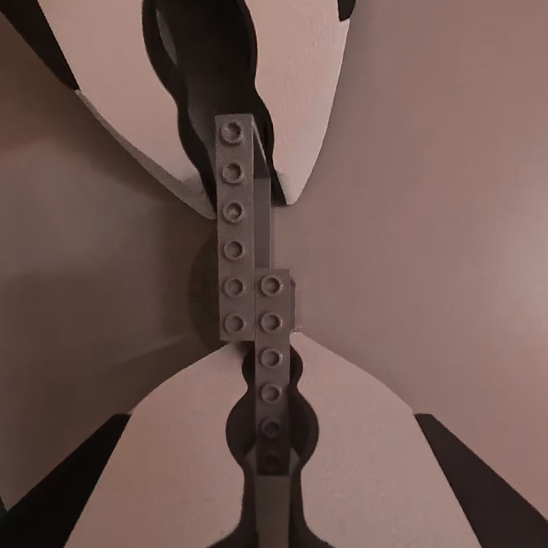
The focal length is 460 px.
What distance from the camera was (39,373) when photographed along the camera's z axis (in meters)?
0.185

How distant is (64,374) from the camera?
183 millimetres

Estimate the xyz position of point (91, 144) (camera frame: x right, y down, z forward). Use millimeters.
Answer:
(-68, -43, 184)

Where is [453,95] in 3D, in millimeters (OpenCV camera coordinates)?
(58, -53, 166)

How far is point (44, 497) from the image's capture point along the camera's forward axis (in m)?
0.070

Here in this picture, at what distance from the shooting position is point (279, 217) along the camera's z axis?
173mm

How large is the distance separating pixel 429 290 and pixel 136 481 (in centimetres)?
12.3

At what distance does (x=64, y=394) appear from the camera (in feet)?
0.601

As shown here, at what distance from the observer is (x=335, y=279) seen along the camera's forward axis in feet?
0.555

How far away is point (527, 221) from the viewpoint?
0.161 meters

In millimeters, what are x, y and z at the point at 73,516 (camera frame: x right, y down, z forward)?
(-32, 39, 67)

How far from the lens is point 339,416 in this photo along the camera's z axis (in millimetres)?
90

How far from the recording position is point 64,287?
18.4 cm
